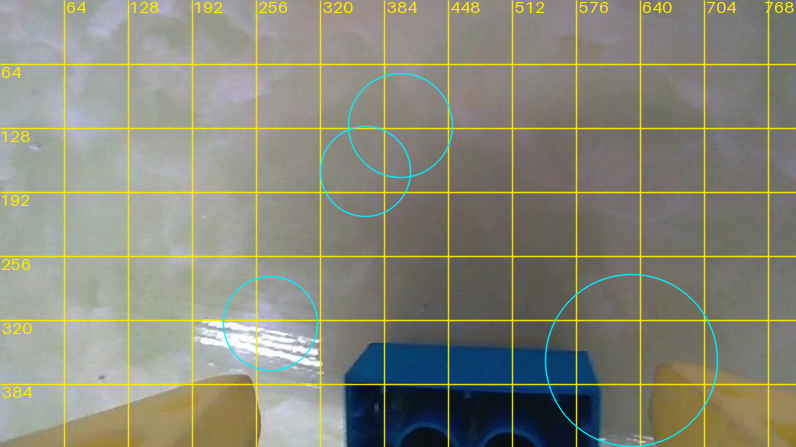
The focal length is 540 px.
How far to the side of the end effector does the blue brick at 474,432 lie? Right by 0.4 cm
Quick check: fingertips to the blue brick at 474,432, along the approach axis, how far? Around 0.7 cm
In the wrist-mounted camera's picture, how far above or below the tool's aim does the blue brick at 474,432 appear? Down by 1.7 cm
